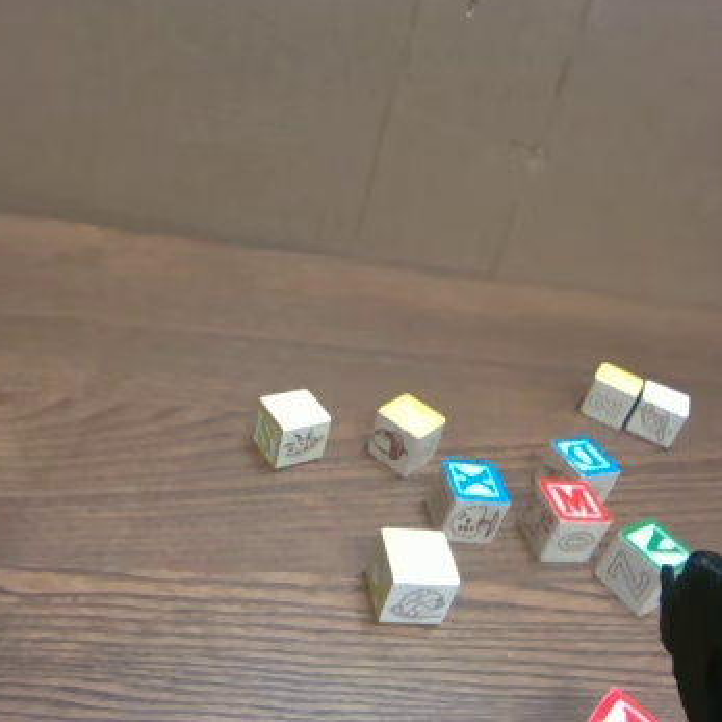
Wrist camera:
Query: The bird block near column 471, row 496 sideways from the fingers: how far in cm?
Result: right: 8.1
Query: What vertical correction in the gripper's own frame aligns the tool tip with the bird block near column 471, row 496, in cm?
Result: down: 14.2
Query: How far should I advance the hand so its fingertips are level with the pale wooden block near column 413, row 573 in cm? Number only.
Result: 14.6
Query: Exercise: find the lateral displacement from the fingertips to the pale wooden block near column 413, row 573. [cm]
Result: right: 4.4
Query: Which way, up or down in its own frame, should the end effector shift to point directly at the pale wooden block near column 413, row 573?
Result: down
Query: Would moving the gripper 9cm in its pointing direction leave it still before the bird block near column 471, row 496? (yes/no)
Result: yes
